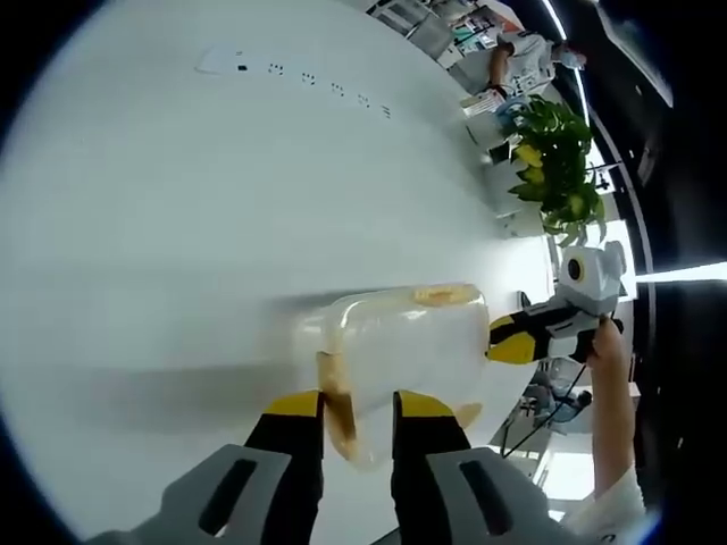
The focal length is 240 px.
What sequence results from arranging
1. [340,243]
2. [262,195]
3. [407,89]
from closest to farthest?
[262,195] → [340,243] → [407,89]

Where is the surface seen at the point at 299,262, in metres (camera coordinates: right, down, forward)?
(-0.047, -0.013, 0.182)

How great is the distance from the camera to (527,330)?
215 mm

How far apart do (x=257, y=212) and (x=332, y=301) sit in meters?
0.093

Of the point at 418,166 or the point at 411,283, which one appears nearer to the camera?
the point at 411,283

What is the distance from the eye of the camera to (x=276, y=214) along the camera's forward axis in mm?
174

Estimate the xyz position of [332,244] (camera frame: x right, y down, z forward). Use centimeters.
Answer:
(-2.4, -3.0, 20.3)

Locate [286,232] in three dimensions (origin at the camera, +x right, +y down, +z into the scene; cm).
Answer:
(-5.7, -3.7, 17.8)

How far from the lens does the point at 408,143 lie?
0.305 meters

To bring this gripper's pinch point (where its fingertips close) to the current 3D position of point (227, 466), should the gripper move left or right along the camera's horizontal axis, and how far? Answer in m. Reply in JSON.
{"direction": "left", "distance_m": 0.035}

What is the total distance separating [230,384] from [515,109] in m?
0.723

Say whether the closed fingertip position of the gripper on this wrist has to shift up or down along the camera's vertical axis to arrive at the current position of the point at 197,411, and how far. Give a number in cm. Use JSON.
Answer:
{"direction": "down", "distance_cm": 3.7}

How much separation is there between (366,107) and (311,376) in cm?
32.3

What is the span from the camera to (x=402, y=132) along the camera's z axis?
0.303 m

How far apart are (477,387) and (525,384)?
0.378 m

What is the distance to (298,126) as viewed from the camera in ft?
0.640

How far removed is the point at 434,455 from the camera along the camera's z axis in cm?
5.6

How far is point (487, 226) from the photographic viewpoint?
0.442 m

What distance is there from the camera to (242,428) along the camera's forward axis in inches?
5.21

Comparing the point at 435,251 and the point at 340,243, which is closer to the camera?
the point at 340,243

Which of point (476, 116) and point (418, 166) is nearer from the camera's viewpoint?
point (418, 166)

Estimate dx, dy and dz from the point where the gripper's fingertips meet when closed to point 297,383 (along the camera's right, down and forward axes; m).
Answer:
(-0.045, 0.027, 0.041)

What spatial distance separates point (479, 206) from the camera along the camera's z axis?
43.4 centimetres

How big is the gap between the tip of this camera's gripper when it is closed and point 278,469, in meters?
0.079

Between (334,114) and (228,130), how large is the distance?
0.416ft

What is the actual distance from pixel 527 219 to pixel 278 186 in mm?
533

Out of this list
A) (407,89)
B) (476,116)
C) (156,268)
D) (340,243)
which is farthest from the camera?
(476,116)
